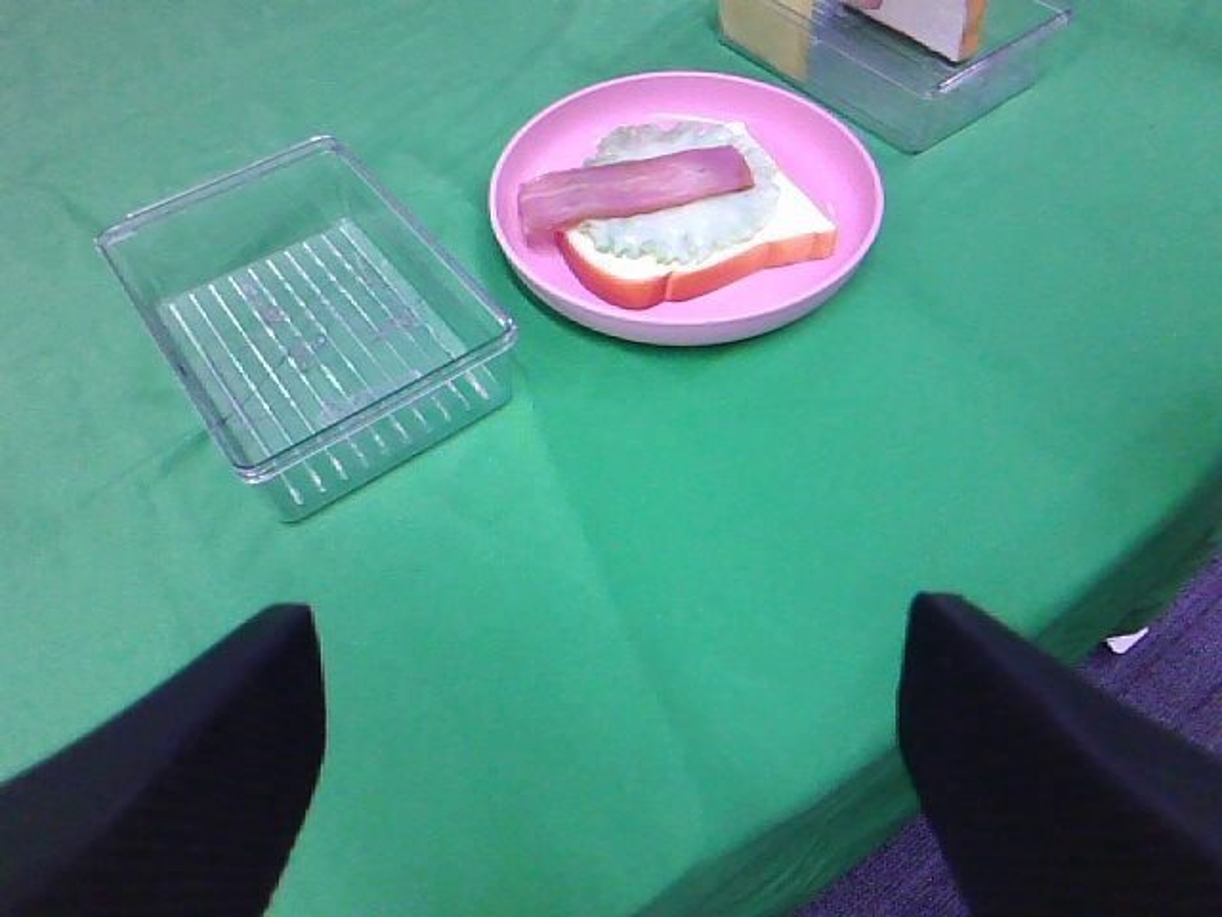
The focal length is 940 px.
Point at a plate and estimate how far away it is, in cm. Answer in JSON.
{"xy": [816, 151], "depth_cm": 54.4}
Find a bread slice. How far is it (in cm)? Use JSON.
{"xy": [799, 234], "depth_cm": 49.6}
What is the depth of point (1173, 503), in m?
0.421
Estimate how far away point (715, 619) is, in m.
0.387
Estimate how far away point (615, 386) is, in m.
0.465
